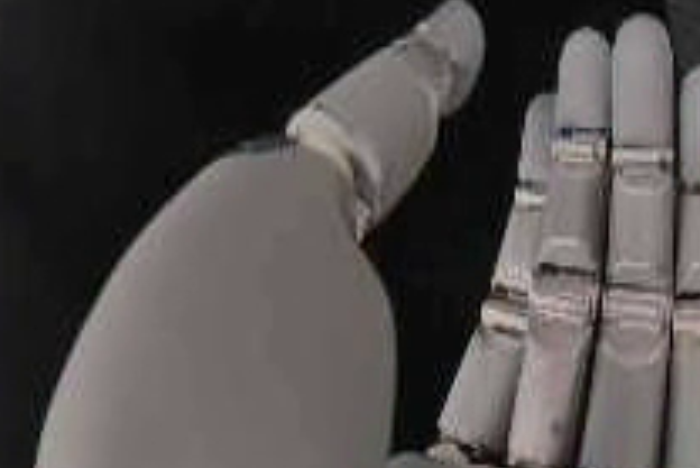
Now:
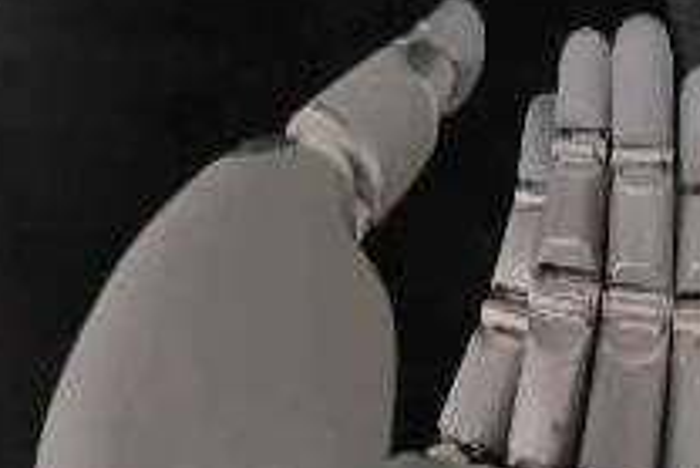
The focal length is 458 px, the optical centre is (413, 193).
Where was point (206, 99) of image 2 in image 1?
[211, 36]
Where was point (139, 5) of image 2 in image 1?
out of view
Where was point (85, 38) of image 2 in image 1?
out of view
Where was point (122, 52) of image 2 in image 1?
out of view
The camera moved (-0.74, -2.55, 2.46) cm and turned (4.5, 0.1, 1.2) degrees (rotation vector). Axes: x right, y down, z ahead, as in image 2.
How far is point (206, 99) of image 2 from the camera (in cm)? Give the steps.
Same point in image 1: (211, 36)
Lens distortion: too large to triangulate
Depth by eye ≈ 73.9 cm
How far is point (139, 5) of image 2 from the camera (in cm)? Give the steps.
Same point in image 1: out of view, so can't triangulate
Depth by eye ≈ 84.7 cm
